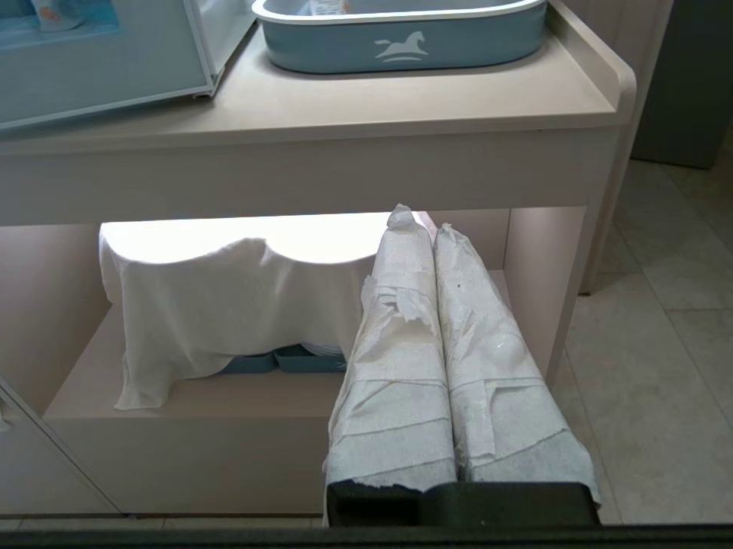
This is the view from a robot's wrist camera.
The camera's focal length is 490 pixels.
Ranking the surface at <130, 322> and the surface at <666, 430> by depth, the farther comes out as the surface at <666, 430>.
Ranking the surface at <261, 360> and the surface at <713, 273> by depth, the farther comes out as the surface at <713, 273>.
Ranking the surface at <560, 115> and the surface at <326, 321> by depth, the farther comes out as the surface at <326, 321>.
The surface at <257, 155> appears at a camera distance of 0.488 m.
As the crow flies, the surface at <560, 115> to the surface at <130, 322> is 0.683 m.
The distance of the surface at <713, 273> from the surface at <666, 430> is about 0.619 m.
